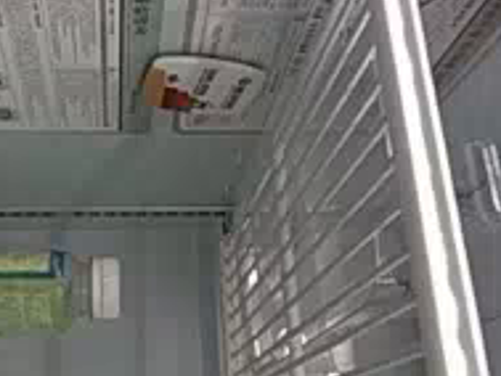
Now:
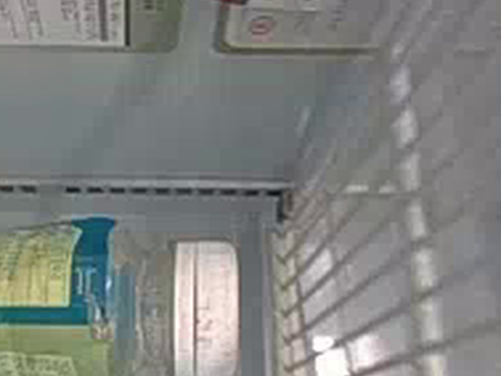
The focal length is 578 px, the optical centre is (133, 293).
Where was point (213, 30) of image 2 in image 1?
[172, 121]
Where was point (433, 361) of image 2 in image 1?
[292, 311]
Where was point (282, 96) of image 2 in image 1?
[217, 155]
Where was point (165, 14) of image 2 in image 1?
[142, 115]
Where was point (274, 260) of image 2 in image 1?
[221, 259]
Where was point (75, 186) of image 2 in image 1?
[81, 211]
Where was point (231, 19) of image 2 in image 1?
[182, 117]
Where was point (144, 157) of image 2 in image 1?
[129, 192]
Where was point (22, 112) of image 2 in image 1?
[49, 166]
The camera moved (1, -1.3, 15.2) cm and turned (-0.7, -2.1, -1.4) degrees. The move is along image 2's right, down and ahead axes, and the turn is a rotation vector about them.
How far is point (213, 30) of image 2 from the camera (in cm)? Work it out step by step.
Same point in image 1: (172, 121)
Lens distortion: small
Corrected for the turn = (172, 121) rotated by (0.7, 2.1, 1.4) degrees = (198, 114)
Disparity in y = 114 − 30 = 84 px
Pixels from centre = 114 − 293 = -179 px
Depth = (focal length × move down − pixels from centre × move ahead) ÷ disparity = (578 × (-1.3) − (-179) × 15.2) ÷ 84 = (-751.4 − (-2720.8)) ÷ 84 = 1969.4 ÷ 84 = 23.4 cm
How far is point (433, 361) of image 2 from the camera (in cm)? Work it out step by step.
Same point in image 1: (292, 311)
Lens distortion: small
Corrected for the turn = (292, 311) rotated by (0.7, 2.1, 1.4) degrees = (315, 308)
Disparity in x = 315 − 433 = -118 px
Pixels from centre = 315 − 133 = 182 px
Depth = (focal length × move right − pixels from centre × move ahead) ÷ disparity = (578 × 1 − 182 × 15.2) ÷ (-118) = (578 − 2766.4) ÷ (-118) = -2188.4 ÷ (-118) = 18.5 cm
